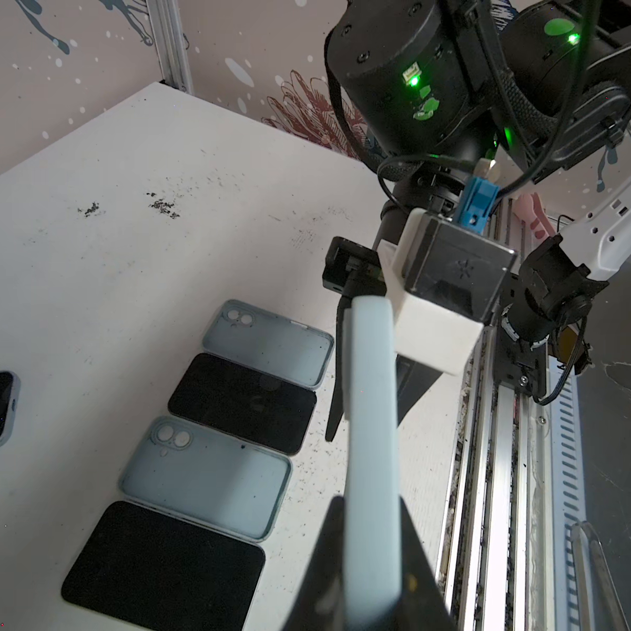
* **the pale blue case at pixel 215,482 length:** 14.9 centimeters
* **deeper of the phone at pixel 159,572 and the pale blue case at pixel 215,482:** the pale blue case
